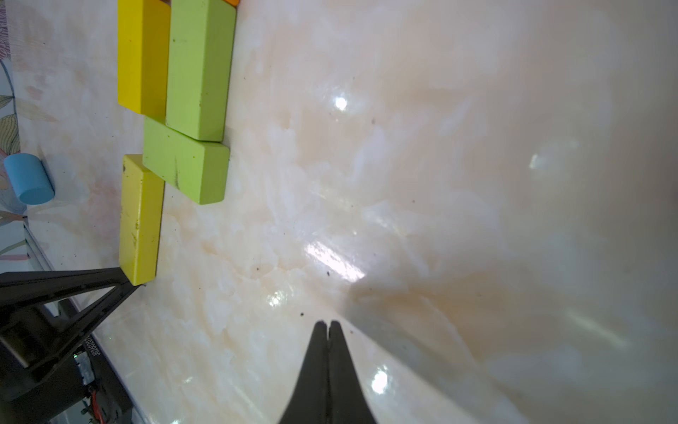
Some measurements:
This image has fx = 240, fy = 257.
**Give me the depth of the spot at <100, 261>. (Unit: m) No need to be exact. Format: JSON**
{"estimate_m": 0.25}

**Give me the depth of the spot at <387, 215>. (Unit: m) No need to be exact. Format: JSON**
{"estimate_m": 0.09}

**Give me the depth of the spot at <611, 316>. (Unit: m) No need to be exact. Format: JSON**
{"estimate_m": 0.06}

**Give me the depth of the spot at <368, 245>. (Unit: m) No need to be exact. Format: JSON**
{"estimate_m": 0.10}

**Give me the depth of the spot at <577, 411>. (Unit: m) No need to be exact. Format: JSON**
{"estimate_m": 0.07}

